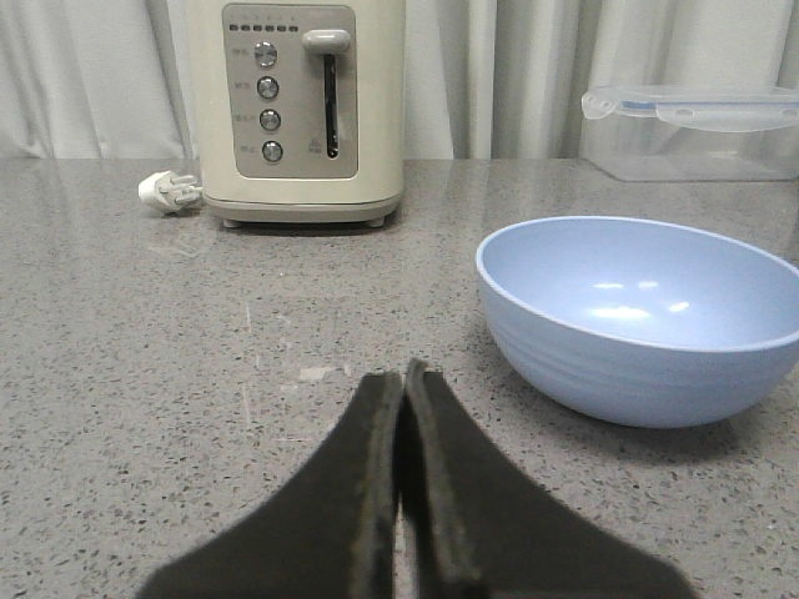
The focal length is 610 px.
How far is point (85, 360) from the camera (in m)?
0.291
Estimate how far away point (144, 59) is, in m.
0.627
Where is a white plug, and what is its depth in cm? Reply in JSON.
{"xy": [167, 192], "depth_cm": 47.2}
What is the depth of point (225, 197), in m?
0.432
